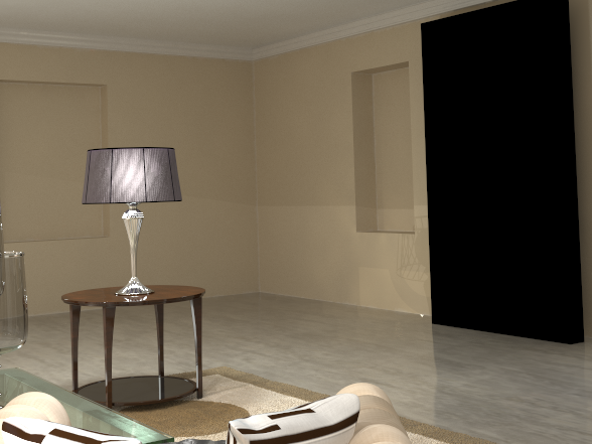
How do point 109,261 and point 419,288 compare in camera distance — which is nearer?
point 419,288

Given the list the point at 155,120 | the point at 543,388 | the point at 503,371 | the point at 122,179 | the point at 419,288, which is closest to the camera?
the point at 122,179

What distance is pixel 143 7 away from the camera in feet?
21.4

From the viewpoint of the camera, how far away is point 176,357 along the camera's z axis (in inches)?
211

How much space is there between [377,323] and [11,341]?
167 inches

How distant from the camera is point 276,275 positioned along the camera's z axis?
844 centimetres

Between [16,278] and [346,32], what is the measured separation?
209 inches

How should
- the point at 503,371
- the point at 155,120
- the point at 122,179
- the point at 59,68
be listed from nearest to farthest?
1. the point at 122,179
2. the point at 503,371
3. the point at 59,68
4. the point at 155,120

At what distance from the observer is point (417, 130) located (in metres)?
6.80

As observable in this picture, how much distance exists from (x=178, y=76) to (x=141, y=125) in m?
0.61

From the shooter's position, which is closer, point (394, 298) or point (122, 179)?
point (122, 179)

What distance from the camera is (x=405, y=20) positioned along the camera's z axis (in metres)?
6.78

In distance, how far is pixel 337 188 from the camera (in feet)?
25.0

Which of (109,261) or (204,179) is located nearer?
(109,261)

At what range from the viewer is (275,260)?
27.7 feet

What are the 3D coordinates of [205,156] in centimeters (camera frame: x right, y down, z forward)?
(-84, -61, 831)

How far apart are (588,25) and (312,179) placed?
9.99ft

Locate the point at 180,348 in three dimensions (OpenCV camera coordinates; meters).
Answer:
(-0.72, 0.79, 5.66)

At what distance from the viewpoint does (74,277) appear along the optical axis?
7580 mm

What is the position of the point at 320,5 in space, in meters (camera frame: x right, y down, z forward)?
(0.19, -1.64, 6.65)

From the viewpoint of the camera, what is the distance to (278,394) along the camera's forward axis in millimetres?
4311

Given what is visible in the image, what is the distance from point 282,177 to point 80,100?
1.97m

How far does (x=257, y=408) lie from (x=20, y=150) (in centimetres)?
427
